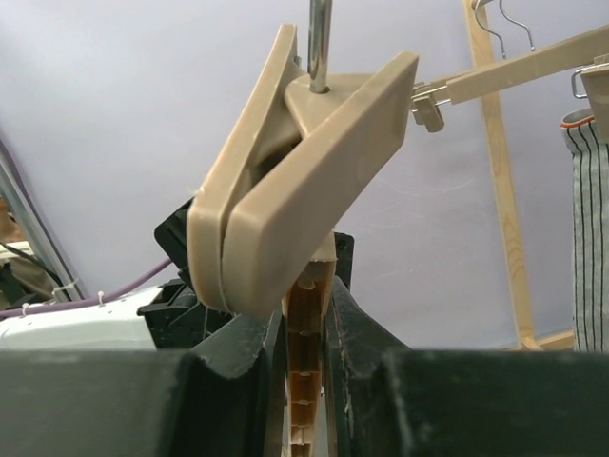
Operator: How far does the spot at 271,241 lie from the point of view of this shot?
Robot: Around 70 mm.
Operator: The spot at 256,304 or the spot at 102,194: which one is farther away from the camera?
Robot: The spot at 102,194.
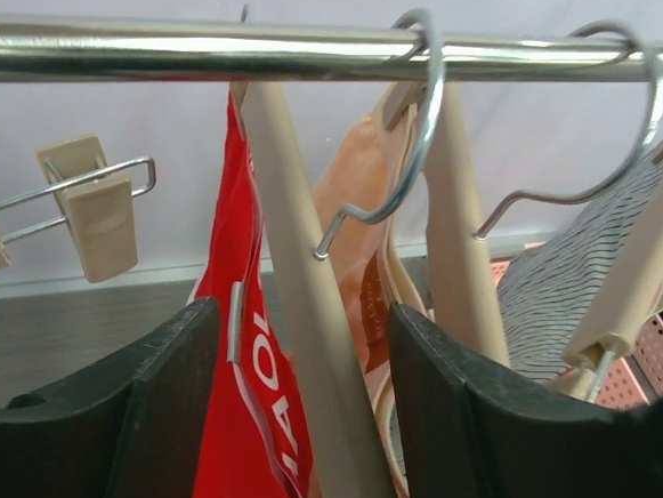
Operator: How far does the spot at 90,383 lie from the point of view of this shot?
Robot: Around 80 mm.
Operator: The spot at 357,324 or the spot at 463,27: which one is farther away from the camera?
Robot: The spot at 463,27.
